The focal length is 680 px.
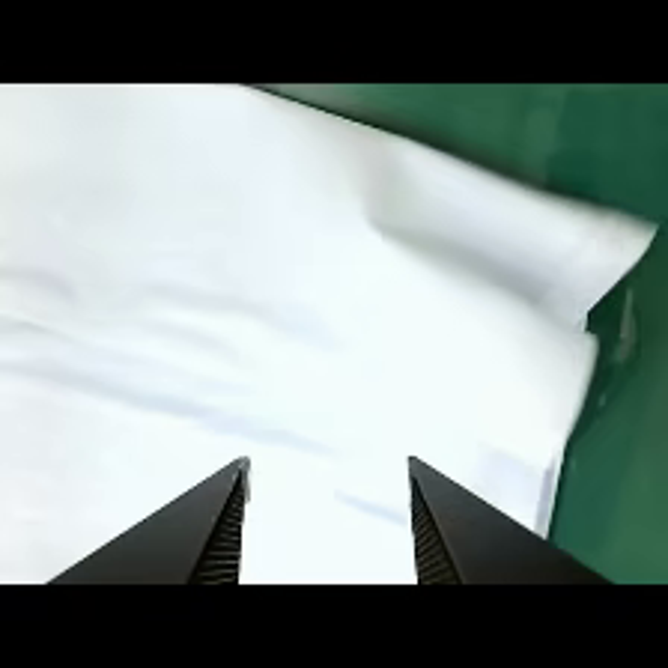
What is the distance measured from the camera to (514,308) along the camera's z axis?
0.939ft

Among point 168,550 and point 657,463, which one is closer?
point 168,550

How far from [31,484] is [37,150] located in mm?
185

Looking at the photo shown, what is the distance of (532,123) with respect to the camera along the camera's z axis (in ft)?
0.88

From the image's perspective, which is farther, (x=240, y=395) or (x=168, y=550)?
(x=240, y=395)

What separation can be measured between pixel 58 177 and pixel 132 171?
1.64 inches

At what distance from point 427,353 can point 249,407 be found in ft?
0.30

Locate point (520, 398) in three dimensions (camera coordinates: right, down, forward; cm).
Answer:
(9.9, 1.2, 29.5)

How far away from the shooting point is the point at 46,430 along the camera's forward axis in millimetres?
381

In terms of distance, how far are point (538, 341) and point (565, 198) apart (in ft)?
0.19

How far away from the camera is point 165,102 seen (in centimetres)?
31.1

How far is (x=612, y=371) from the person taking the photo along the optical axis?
0.28 meters

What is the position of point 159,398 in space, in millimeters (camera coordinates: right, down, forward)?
(-67, 14, 352)

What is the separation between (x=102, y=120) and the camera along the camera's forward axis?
1.059 ft

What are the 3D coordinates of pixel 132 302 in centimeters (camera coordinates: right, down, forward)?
(-7.9, -3.4, 34.3)

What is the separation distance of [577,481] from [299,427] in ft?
0.42

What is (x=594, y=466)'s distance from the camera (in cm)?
29.5

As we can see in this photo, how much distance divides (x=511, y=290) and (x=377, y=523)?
0.418 ft

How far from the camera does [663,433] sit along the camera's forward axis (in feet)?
0.93

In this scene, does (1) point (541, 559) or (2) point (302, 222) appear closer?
(1) point (541, 559)

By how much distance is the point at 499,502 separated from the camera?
1.017 feet
